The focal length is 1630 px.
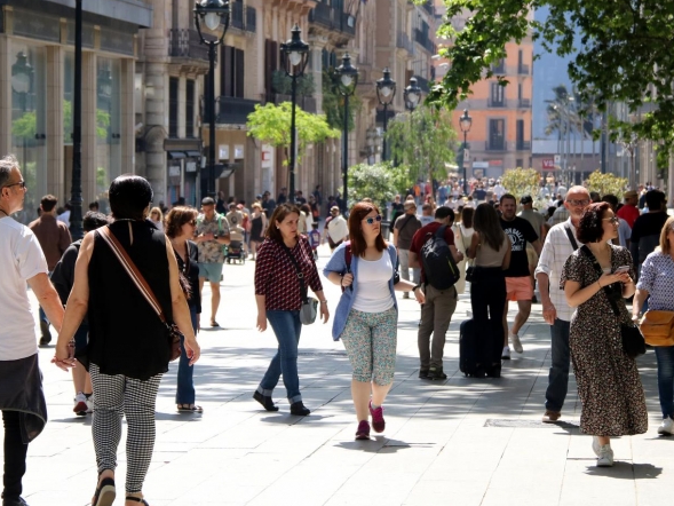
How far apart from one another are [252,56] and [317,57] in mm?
10941

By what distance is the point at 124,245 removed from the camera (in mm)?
7707

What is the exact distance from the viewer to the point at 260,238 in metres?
37.8

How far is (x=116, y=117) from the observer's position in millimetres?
42640

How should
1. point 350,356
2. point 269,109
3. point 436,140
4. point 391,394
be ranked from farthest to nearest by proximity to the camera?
point 436,140, point 269,109, point 391,394, point 350,356

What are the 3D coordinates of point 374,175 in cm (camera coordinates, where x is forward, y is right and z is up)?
(5251, 121, 248)

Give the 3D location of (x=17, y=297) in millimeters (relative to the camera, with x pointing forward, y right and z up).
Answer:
(7613, -1490, -206)

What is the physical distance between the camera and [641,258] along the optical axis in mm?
18935

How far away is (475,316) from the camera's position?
14.9m

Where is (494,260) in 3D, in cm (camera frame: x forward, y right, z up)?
(1496, 144, -7)

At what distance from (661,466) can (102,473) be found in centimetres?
364

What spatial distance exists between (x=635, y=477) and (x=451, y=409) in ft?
11.3

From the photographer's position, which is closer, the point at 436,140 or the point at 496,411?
the point at 496,411

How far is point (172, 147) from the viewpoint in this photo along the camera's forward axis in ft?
158

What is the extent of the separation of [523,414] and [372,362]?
1.83 metres

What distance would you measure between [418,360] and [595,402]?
718cm

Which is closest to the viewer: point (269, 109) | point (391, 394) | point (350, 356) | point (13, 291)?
point (13, 291)

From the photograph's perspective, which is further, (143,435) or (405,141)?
(405,141)

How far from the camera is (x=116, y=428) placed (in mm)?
7770

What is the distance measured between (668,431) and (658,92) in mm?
19433

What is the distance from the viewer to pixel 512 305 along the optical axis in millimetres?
25602

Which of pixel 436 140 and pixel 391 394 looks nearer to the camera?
pixel 391 394

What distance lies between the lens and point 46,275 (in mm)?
7685
